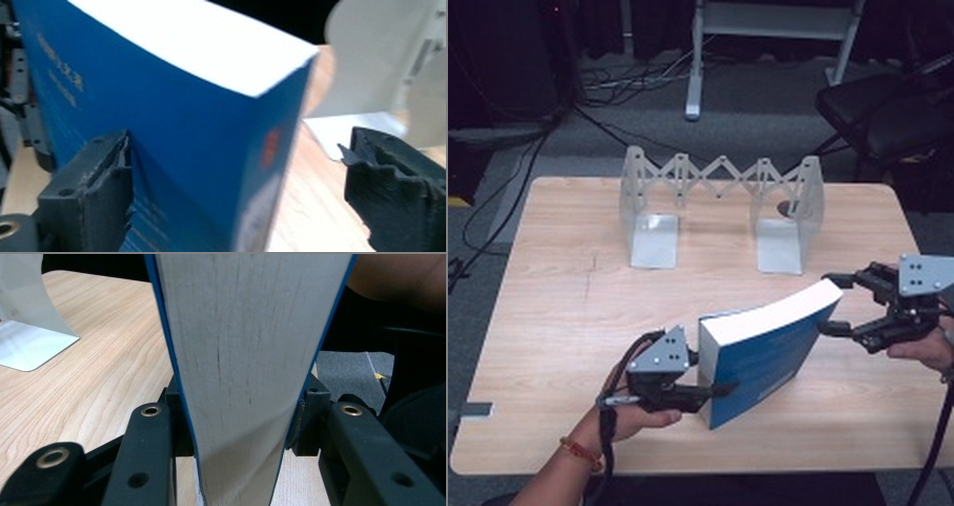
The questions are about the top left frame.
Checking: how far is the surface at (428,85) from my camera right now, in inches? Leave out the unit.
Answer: 14.1
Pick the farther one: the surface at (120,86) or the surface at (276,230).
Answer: surface at (276,230)
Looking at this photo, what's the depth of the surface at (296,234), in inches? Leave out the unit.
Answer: 13.0
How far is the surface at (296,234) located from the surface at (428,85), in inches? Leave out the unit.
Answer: 7.9
